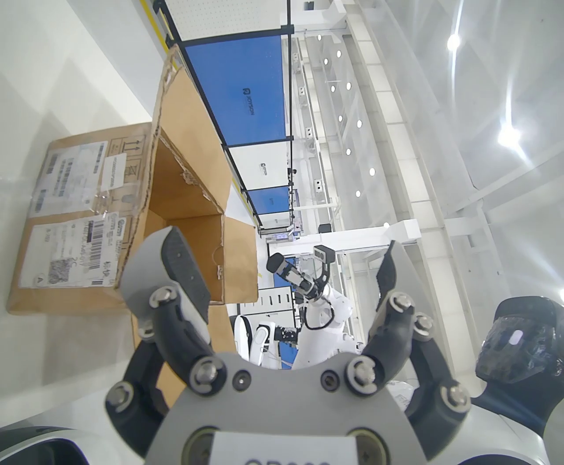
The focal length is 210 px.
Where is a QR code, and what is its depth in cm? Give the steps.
Position in the image: (59, 268)
Edges: (58, 283), (61, 259)
Size in pixels = √((61 - 58)² + (283 - 259)²) = 24 px
Physical size ≈ 2.8 cm
Distance = focal length × physical size / size in pixels = 210 × 2.8 / 24 = 24.5 cm
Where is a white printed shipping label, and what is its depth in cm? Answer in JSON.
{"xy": [77, 252], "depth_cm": 23.5}
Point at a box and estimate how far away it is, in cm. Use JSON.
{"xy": [106, 188], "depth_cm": 24.7}
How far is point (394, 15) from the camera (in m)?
4.55
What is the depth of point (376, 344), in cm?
6.9
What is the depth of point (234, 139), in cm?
307.6
